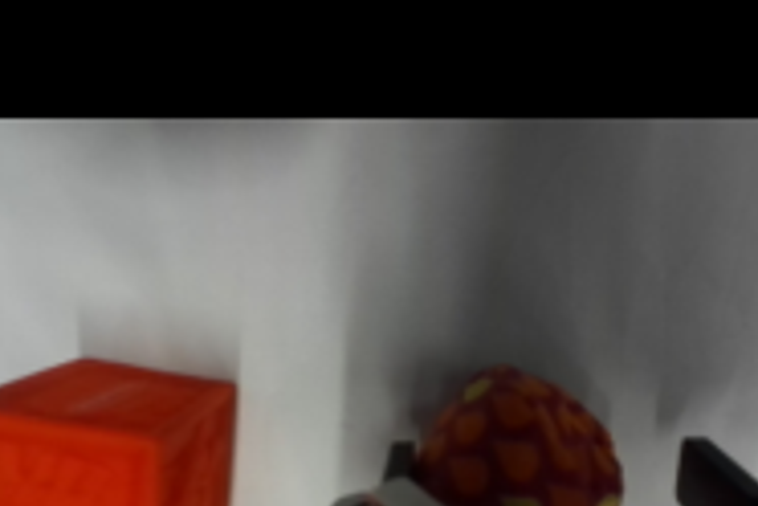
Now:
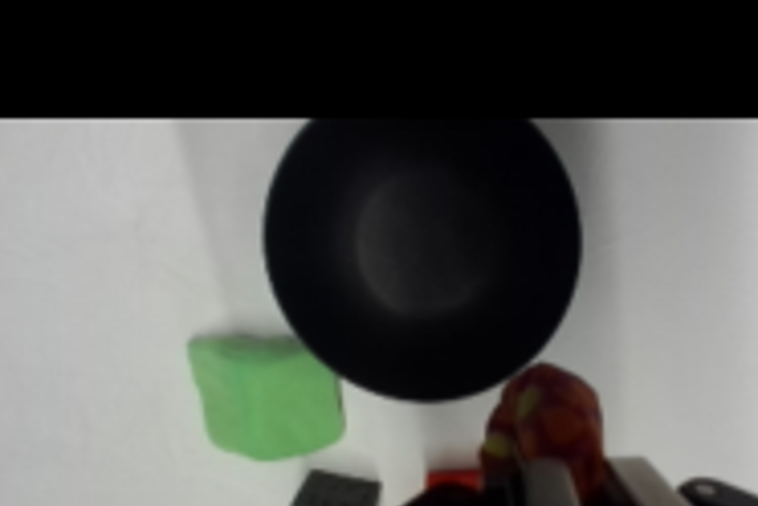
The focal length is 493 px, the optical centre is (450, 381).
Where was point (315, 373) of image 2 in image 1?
out of view
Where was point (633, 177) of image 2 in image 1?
out of view
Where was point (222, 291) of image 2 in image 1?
out of view
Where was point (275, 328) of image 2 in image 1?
out of view
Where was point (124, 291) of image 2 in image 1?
out of view
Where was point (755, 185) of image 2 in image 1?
out of view
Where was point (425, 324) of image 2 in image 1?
out of view
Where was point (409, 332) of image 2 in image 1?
out of view
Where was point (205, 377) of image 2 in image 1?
out of view
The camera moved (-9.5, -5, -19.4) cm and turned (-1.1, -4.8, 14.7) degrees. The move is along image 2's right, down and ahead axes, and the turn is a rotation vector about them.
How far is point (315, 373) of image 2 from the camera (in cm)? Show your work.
Match in image 1: out of view, so can't triangulate
Depth by eye ≈ 33.5 cm
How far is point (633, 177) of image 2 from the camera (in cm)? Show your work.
Match in image 1: out of view, so can't triangulate
Depth by eye ≈ 31.8 cm
